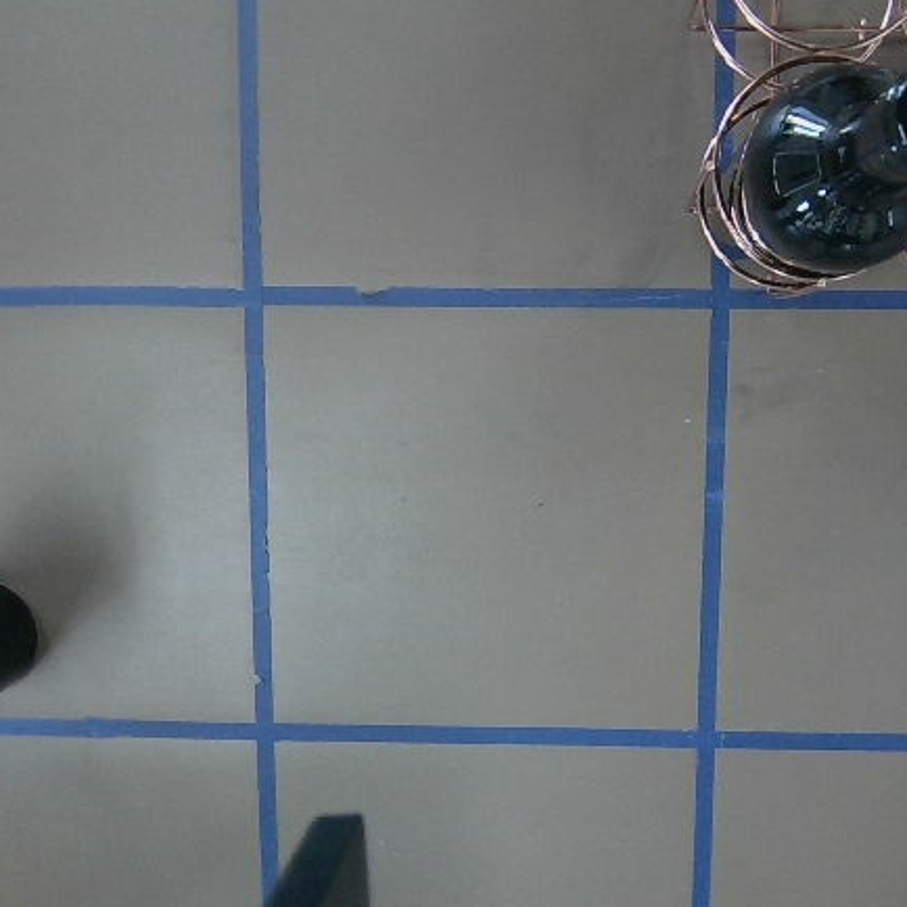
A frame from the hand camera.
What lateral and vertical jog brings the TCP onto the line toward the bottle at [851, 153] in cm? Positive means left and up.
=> [-6.7, +14.1]
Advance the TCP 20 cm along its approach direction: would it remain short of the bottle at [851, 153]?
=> nope
